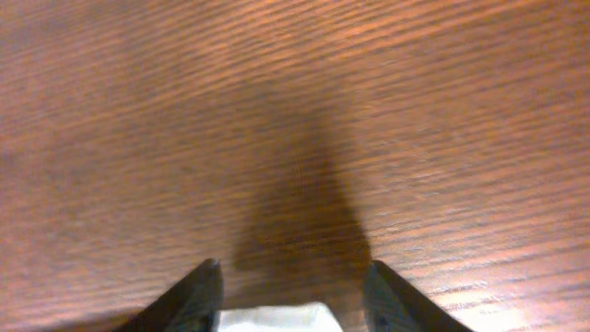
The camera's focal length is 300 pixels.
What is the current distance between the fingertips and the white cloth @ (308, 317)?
1.8 centimeters
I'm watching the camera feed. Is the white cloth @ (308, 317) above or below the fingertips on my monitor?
below
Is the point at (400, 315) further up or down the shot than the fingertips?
down
